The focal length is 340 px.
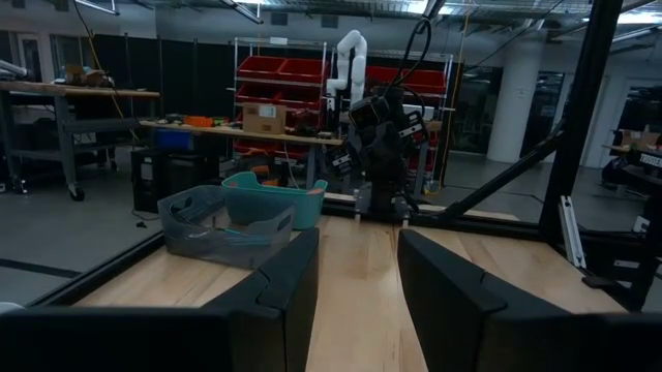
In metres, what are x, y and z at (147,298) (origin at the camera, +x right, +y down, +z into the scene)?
(-0.233, 0.137, 0.417)

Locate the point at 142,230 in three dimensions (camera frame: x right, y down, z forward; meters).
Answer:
(-1.446, 0.318, 2.519)

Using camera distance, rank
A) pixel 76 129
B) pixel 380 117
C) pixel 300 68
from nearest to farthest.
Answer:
pixel 380 117 → pixel 76 129 → pixel 300 68

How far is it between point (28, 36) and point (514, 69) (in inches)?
259.78

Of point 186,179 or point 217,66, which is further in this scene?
point 217,66

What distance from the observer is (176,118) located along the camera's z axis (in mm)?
3107

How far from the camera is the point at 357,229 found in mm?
699

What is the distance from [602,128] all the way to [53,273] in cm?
665.2

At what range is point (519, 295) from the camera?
2.52 inches

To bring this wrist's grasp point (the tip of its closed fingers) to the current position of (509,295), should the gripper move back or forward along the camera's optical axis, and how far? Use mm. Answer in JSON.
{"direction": "back", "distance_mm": 45}

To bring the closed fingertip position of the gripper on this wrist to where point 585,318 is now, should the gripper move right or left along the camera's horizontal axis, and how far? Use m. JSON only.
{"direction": "right", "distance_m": 0.019}

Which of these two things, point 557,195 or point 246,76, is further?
point 246,76

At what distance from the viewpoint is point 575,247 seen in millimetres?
641

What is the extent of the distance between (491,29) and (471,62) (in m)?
0.54

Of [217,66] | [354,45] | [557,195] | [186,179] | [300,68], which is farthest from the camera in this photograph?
[217,66]

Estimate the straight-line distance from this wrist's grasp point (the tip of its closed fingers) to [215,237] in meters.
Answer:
0.44

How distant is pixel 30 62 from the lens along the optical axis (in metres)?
4.21

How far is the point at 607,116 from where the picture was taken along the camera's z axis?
4980 mm

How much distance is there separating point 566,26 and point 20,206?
22.299 feet

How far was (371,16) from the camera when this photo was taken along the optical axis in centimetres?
484.0

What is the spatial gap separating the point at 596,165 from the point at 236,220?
6.28 meters

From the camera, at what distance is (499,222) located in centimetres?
76.9

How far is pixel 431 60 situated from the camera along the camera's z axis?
4.30 m

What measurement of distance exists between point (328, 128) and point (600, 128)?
4.55 meters

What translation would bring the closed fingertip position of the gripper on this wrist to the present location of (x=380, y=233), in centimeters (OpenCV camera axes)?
(8.7, 7.2, 58.7)

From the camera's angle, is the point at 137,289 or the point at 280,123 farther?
the point at 280,123

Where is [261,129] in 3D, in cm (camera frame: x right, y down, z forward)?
(-60.4, -49.8, 281.0)
